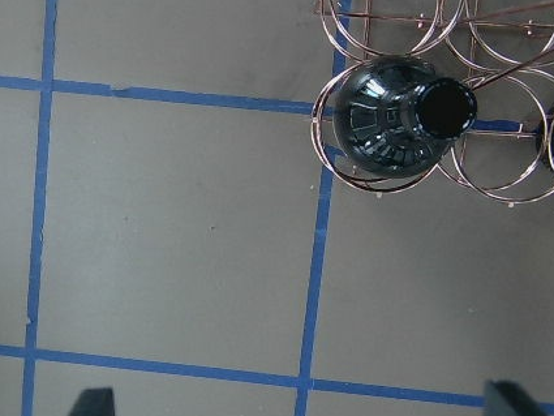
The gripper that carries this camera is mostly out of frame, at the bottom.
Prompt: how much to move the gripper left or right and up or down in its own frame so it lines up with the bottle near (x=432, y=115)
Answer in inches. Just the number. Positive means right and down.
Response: [2, -3]

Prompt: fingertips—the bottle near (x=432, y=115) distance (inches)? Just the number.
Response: 5

